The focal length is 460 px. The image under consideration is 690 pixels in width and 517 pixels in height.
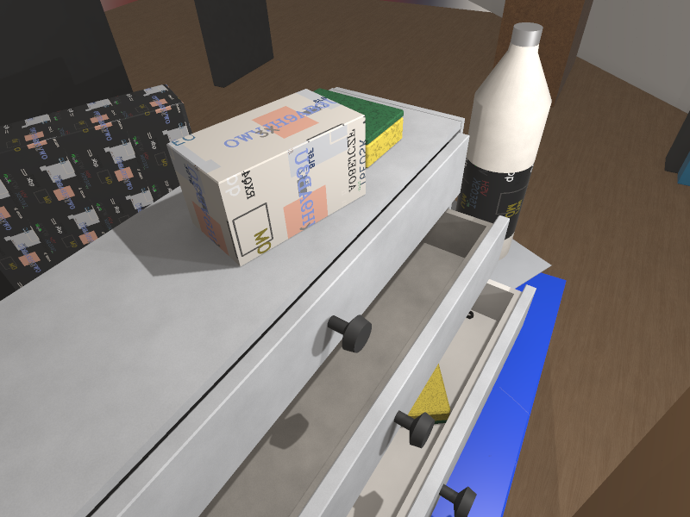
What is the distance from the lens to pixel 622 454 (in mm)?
1308

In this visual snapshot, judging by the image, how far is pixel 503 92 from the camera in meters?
0.516

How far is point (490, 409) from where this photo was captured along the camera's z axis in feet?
1.669

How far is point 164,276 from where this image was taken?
316 mm

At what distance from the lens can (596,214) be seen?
2091 mm

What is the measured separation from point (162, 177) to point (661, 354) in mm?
1696

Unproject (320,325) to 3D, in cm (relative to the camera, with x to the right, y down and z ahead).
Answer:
(-1.7, 4.7, 32.6)

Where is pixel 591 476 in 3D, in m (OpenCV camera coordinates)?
(0.680, 0.604, 1.266)

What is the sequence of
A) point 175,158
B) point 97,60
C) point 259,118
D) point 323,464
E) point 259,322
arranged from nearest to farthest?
point 259,322, point 175,158, point 259,118, point 323,464, point 97,60

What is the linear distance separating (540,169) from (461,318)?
7.130 ft

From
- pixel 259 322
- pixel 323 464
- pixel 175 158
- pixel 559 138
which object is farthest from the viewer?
pixel 559 138

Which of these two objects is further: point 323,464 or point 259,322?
point 323,464

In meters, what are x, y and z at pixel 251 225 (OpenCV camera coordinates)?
(-0.063, -0.022, 0.306)

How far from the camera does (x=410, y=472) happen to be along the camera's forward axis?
0.451m

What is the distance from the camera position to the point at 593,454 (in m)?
1.310

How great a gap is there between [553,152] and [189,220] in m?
2.535

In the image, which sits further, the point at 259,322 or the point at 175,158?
the point at 175,158

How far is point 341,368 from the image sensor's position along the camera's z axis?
0.445m

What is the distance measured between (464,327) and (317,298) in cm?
32.3

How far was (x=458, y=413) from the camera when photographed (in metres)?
0.434

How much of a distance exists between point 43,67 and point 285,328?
2.278ft

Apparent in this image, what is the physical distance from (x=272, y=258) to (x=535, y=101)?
36.9 cm
